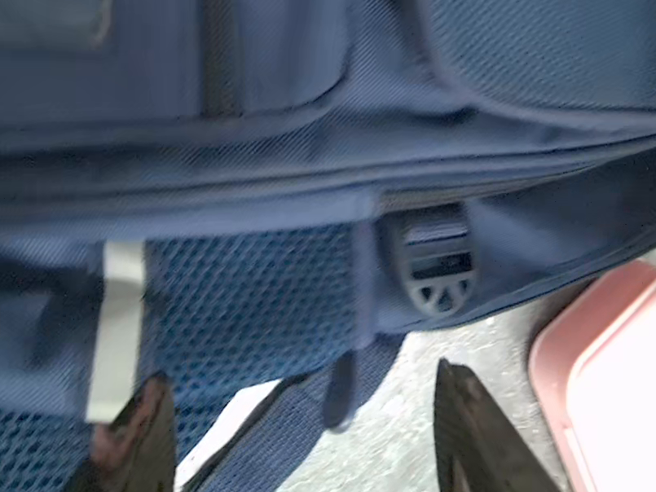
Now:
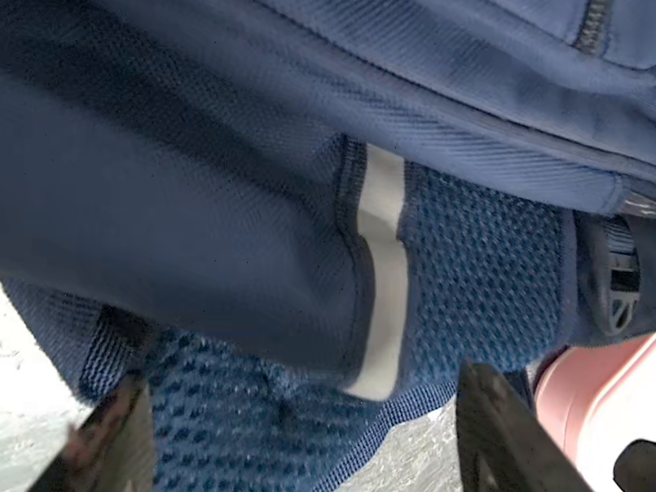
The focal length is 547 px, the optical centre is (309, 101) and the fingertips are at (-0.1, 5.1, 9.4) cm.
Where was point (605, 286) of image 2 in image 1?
[406, 277]
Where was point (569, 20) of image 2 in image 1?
[180, 102]
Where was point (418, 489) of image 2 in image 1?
[401, 477]
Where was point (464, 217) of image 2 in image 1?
[221, 257]
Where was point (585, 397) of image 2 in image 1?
[569, 361]
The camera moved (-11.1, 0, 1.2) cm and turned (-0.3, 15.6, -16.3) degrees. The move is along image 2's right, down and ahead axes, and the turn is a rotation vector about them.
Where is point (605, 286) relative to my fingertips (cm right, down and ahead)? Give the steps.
In image 1: (406, 277)
Lens distortion: small
Corrected for the turn = (406, 277) rotated by (0.3, -15.6, 16.3) degrees = (205, 273)
Parallax in x = 205 - 605 = -400 px
Pixels from centre = 205 - 309 = -104 px
Depth = (focal length * move right - pixels from centre * move ahead) / parallax = (547 * (-11.1) - (-104) * 1.2) / (-400) = (-6071.7 - (-124.8)) / (-400) = -5946.9 / (-400) = 14.9 cm
Right of the camera: about 8.1 cm
Down from the camera: about 4.7 cm
Offset = (right, down, depth) - fingertips = (8.1, 4.7, 14.9) - (-0.1, 5.1, 9.4) = (8.2, -0.4, 5.5) cm
Between the fingers? no
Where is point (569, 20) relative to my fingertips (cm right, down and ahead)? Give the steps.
In image 1: (180, 102)
Lens distortion: small
Corrected for the turn = (180, 102) rotated by (0.3, -15.6, 16.3) degrees = (16, 36)
Parallax in x = 16 - 569 = -553 px
Pixels from centre = 16 - 309 = -293 px
Depth = (focal length * move right - pixels from centre * move ahead) / parallax = (547 * (-11.1) - (-293) * 1.2) / (-553) = (-6071.7 - (-351.6)) / (-553) = -5720.1 / (-553) = 10.3 cm
Right of the camera = (x - centre x) * depth / focal length = (569 - 309) * 10.3 / 547 = 4.9 cm
Down from the camera = (y - centre y) * depth / focal length = (20 - 101) * 10.3 / 547 = -1.5 cm
Offset = (right, down, depth) - fingertips = (4.9, -1.5, 10.3) - (-0.1, 5.1, 9.4) = (5.0, -6.6, 0.9) cm
Between the fingers? no
